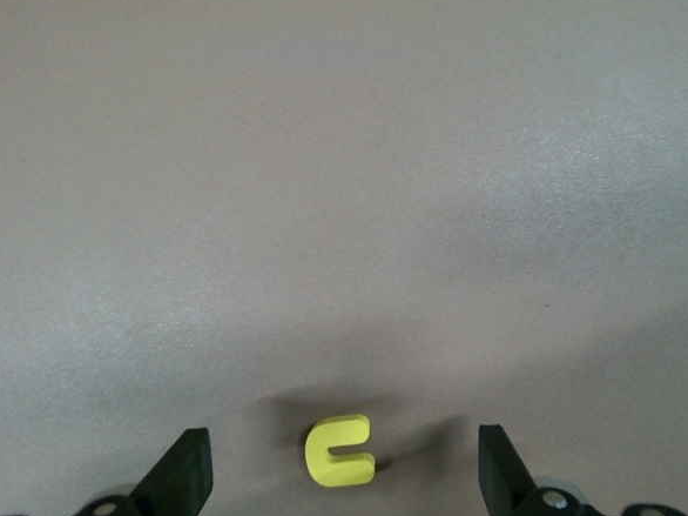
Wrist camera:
- how far sideways is the small yellow letter located at 330,470 from the tool tip
- 0.6 centimeters to the left
- How far away does the small yellow letter located at 330,470 sit from the point where this was shot?
(A) 10.5 centimeters
(B) 16.6 centimeters
- B
